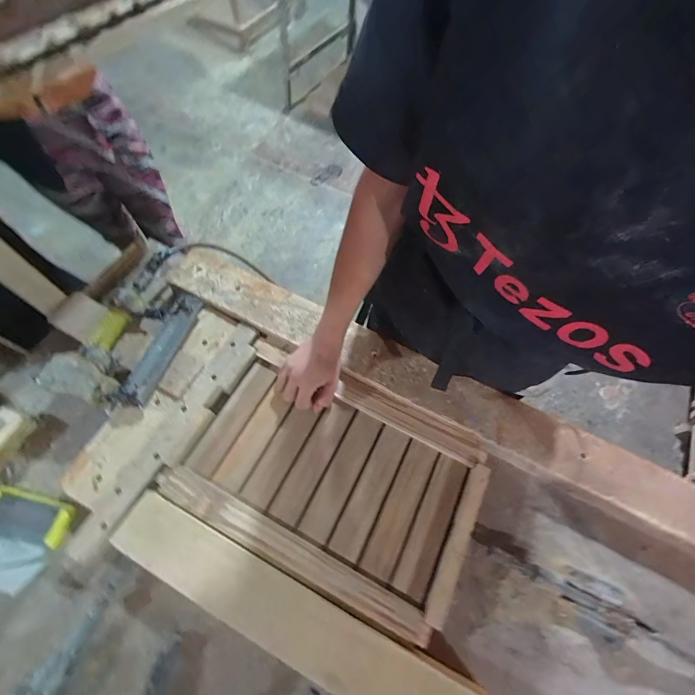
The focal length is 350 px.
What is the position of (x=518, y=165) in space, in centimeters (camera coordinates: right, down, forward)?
(10.2, -10.8, 20.6)

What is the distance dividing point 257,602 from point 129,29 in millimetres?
799

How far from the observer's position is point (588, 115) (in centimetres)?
16.9

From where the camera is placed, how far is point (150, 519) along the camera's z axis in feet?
1.627

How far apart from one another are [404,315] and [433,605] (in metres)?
0.402

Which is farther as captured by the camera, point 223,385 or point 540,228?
point 223,385

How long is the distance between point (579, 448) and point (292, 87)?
2.538 metres

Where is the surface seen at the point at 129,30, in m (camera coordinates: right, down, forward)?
(-0.305, -0.442, 0.482)

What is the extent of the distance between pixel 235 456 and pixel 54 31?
0.592 meters

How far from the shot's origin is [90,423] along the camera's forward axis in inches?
22.74

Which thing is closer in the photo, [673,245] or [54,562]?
[673,245]

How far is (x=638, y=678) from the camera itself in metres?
0.486

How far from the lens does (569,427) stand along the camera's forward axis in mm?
582

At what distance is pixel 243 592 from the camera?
0.454 metres

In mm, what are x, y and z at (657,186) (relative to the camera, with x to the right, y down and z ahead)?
(146, -76, 163)

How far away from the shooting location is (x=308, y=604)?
0.463 meters

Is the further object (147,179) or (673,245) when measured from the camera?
(147,179)

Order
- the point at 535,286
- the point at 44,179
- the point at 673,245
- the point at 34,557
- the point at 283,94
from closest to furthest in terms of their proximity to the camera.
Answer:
the point at 673,245
the point at 535,286
the point at 34,557
the point at 44,179
the point at 283,94

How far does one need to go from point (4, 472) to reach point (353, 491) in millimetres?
565

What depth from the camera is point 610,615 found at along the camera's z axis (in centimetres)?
49.1

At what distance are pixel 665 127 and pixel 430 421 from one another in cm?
49.6

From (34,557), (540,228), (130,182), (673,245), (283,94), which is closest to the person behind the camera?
(673,245)

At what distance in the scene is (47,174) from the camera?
32.88 inches
